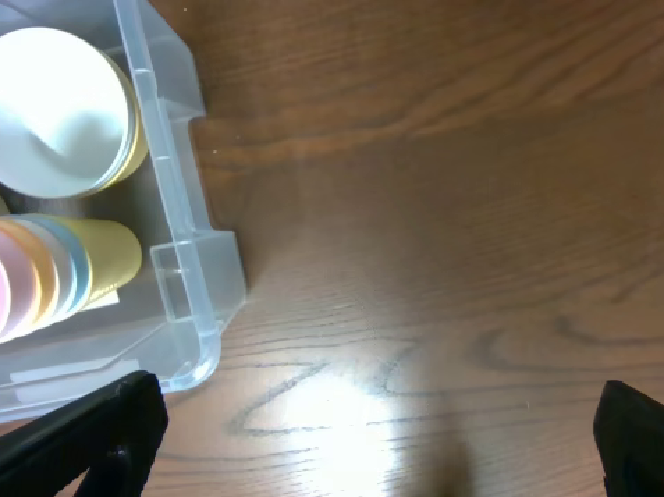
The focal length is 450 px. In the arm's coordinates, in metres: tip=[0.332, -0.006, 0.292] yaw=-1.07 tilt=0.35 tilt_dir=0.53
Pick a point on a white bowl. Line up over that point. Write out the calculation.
White bowl: pixel (48, 106)
Going straight down, the gripper lands at: (379, 261)
Gap right in the image ≈ -0.254 m
Gap up in the image ≈ 0.124 m
Image right, in the arm's axes = (cos(yaw), sin(yaw)) = (cos(-1.07), sin(-1.07)) = (0.480, -0.877)
Image up, in the arm's axes = (-sin(yaw), cos(yaw)) = (0.877, 0.480)
Move = gap right × image right + gap up × image up = -0.254 × (0.480, -0.877) + 0.124 × (0.877, 0.480) = (-0.013, 0.282) m
Target = tip + move = (0.332, -0.006) + (-0.013, 0.282) = (0.319, 0.276) m
Distance to move = √((-0.013)² + 0.282²) = 0.282 m
Already lined up (within 0.02 m)? 0.282 ≥ 0.02, so no
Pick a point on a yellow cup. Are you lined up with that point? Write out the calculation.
Yellow cup: pixel (109, 241)
Going straight down, the gripper lands at: (379, 261)
Gap right in the image ≈ -0.208 m
Gap up in the image ≈ 0.020 m
Image right, in the arm's axes = (cos(yaw), sin(yaw)) = (cos(-1.07), sin(-1.07)) = (0.480, -0.877)
Image up, in the arm's axes = (-sin(yaw), cos(yaw)) = (0.877, 0.480)
Move = gap right × image right + gap up × image up = -0.208 × (0.480, -0.877) + 0.020 × (0.877, 0.480) = (-0.082, 0.192) m
Target = tip + move = (0.332, -0.006) + (-0.082, 0.192) = (0.250, 0.186) m
Distance to move = √((-0.082)² + 0.192²) = 0.209 m
Lined up (within 0.02 m)? 0.209 ≥ 0.02, so no
